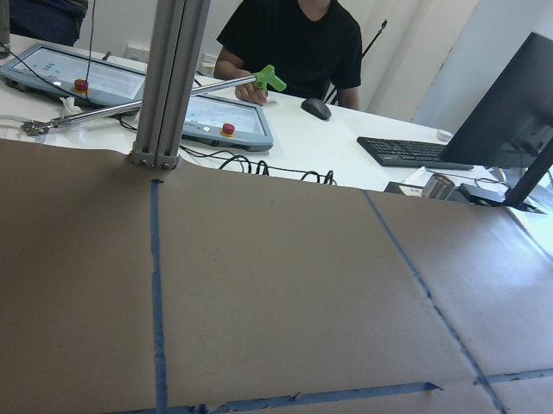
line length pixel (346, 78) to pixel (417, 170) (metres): 0.541
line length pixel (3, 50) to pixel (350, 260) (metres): 0.930
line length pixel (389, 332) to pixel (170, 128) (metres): 0.410
